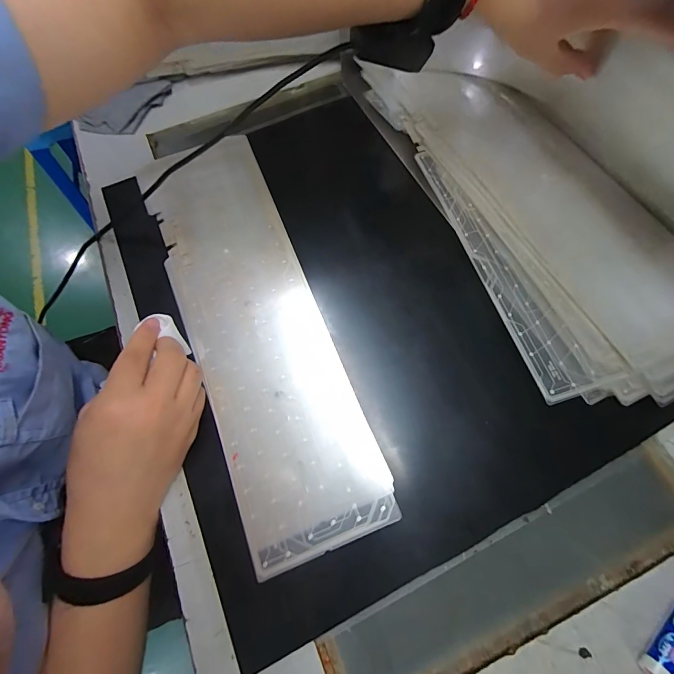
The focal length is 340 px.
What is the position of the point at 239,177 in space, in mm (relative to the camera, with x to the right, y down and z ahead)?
(-110, -179, 388)

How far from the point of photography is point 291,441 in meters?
0.278

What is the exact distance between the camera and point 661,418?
281mm

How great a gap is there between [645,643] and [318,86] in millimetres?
618

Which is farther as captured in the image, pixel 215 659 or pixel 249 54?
pixel 249 54

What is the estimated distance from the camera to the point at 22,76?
0.588 feet

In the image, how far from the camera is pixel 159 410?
9.27 inches

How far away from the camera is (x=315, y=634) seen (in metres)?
0.236

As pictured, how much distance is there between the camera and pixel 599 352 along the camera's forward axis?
27.6 cm

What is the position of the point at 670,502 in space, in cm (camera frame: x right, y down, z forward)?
(25.3, 12.6, 26.1)

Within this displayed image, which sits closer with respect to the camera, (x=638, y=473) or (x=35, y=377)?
(x=35, y=377)

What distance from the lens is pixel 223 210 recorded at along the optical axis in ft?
1.221

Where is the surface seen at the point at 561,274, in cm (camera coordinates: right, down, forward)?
(19.3, -5.3, 29.6)

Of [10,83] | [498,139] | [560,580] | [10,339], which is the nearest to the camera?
[10,83]

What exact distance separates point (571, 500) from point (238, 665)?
0.264 m

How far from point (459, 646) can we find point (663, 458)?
21.1cm

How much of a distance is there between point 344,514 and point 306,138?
44.3 centimetres

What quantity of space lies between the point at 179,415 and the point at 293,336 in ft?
0.370

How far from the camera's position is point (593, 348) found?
278 mm

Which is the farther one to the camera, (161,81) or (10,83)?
(161,81)

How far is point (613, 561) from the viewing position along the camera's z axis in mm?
249

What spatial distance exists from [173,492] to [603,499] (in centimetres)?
33.2

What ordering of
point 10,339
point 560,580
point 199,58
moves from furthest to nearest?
point 199,58 > point 560,580 > point 10,339
